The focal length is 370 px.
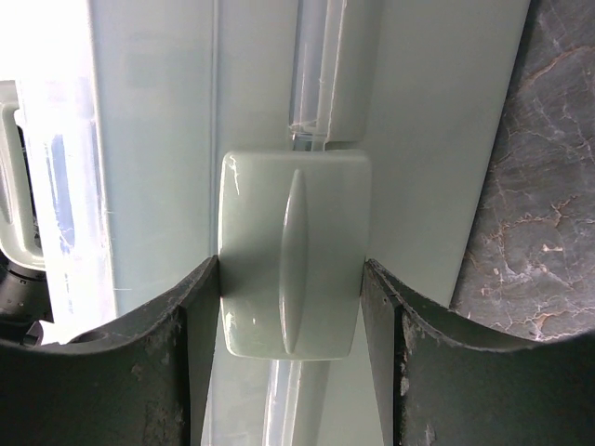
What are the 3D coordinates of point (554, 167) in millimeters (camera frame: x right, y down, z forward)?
(122, -27, 170)

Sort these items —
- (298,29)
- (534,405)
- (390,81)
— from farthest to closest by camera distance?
(390,81) → (298,29) → (534,405)

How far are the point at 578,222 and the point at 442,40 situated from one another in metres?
0.102

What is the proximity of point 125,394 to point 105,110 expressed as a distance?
0.355 ft

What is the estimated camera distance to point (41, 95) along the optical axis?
0.435 feet

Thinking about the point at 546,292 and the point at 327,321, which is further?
the point at 546,292

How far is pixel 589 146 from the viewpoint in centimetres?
15.6

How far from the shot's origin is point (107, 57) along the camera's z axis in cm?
12.5

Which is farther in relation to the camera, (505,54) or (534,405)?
(505,54)

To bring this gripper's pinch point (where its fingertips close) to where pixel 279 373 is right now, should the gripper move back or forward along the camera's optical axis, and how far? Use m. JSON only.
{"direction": "forward", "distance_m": 0.032}

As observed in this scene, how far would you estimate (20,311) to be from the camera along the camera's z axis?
1.048 ft

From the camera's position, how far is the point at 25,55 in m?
0.127

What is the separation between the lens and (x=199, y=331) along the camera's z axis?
0.109 metres

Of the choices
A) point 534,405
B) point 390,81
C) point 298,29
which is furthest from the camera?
point 390,81

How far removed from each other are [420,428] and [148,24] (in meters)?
0.146

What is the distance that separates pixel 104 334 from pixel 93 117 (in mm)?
91

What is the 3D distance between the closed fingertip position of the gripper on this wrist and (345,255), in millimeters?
23

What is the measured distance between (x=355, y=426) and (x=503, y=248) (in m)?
0.135

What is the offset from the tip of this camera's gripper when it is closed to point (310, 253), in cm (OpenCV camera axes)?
(0.8, -0.7, -0.9)

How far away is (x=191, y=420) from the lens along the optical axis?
0.324 ft

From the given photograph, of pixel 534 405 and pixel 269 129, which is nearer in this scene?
pixel 534 405

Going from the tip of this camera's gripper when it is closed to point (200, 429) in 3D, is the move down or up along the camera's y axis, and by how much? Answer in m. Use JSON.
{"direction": "down", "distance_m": 0.045}

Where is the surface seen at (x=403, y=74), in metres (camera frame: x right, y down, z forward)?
(0.048, -0.067, 0.163)

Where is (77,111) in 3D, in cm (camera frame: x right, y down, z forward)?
(-8.1, -4.2, 13.3)

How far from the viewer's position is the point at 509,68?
0.183 metres

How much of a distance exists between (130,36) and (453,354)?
0.137 metres

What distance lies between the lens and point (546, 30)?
0.560 ft
